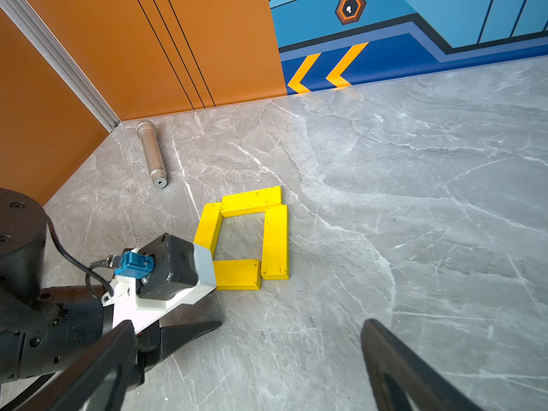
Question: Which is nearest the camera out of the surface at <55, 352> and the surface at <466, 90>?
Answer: the surface at <55, 352>

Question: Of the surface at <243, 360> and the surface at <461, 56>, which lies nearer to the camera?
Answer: the surface at <243, 360>

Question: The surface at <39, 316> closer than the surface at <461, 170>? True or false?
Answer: true

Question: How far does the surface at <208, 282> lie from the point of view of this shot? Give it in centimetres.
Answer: about 15.4 centimetres

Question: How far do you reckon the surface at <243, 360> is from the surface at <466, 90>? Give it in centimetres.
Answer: about 45.7 centimetres

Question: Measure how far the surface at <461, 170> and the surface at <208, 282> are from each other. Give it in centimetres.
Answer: about 31.0 centimetres

